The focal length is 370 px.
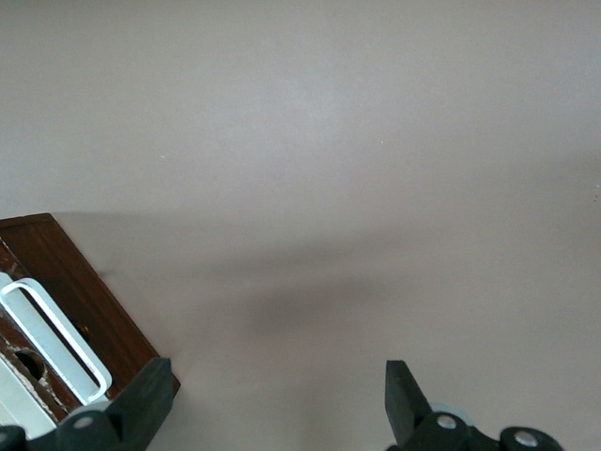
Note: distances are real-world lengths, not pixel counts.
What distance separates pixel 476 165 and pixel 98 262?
61.3cm

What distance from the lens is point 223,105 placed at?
537 millimetres

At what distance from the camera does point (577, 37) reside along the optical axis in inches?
20.76

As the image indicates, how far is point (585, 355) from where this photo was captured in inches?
24.32

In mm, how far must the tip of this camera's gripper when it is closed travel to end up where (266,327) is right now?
452

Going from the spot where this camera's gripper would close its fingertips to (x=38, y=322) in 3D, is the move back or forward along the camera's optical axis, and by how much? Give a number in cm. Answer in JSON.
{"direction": "forward", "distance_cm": 25.6}

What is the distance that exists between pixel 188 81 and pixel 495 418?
75.4cm

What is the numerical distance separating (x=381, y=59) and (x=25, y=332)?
57.6cm

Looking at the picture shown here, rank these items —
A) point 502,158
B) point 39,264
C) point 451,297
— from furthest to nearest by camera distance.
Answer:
point 451,297 > point 502,158 > point 39,264

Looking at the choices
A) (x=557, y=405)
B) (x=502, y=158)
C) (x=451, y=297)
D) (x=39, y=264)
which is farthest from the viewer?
(x=557, y=405)

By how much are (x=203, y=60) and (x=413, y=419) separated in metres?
0.545

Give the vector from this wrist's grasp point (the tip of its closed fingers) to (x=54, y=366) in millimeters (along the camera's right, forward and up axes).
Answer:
(-275, 255, -105)

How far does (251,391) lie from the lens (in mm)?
621

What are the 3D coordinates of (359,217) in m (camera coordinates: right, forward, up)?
(0.087, 0.570, 0.021)

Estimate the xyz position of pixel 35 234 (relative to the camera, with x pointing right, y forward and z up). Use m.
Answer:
(-0.377, 0.508, -0.005)

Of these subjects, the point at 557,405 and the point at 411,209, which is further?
the point at 557,405

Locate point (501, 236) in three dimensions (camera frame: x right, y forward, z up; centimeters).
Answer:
(31.7, 57.8, -0.8)

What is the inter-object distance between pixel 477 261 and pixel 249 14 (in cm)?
51.1

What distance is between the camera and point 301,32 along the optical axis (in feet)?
1.708

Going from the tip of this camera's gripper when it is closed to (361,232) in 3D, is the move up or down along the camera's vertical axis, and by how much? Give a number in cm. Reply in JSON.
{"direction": "up", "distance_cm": 5.0}

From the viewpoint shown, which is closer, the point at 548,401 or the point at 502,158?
the point at 502,158

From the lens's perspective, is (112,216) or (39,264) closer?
(39,264)

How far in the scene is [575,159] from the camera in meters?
0.558

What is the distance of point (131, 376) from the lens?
1.710ft

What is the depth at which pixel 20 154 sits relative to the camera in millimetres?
545

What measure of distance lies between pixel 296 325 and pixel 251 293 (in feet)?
0.300

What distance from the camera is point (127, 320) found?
57.9 cm
